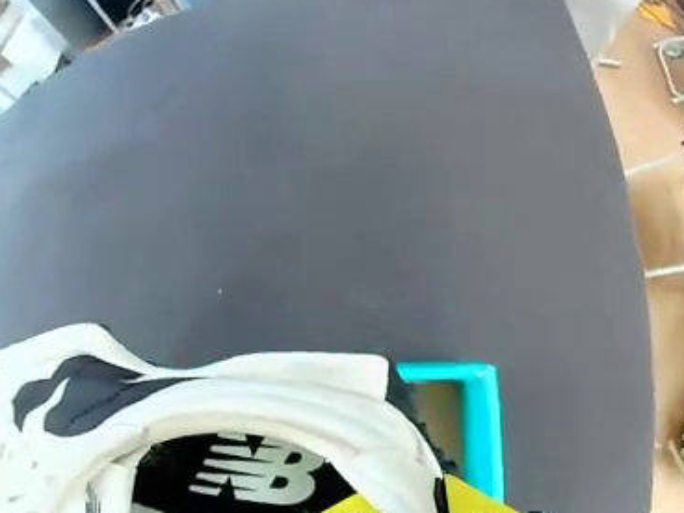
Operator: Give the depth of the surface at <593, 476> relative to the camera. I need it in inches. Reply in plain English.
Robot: It's 12.4 inches away.
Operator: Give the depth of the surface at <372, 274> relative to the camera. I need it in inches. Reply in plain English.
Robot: It's 16.3 inches away.
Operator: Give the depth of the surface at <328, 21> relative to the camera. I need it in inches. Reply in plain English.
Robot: It's 20.9 inches away.
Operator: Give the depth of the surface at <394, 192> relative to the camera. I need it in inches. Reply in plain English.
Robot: It's 17.1 inches away.
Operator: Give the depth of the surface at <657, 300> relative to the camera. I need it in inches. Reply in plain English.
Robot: It's 40.0 inches away.
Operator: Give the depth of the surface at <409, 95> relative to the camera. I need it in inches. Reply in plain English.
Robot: It's 18.4 inches away.
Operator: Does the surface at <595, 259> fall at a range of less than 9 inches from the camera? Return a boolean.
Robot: False
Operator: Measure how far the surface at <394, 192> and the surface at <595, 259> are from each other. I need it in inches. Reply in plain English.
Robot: I get 9.5 inches.
